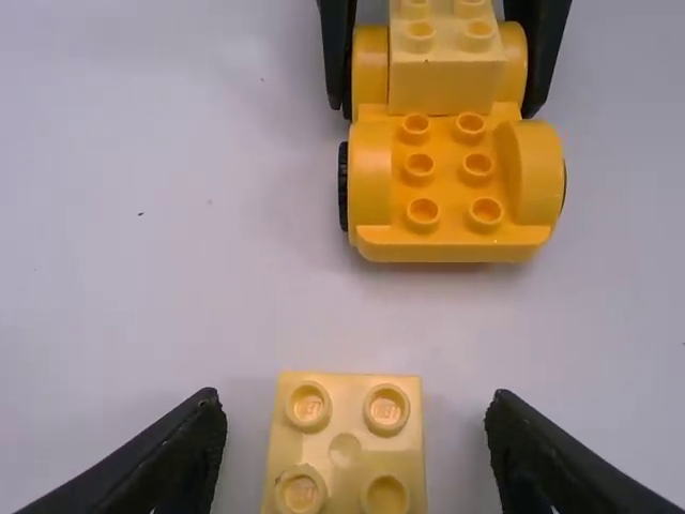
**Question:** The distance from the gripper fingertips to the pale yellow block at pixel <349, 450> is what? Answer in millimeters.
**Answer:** 12

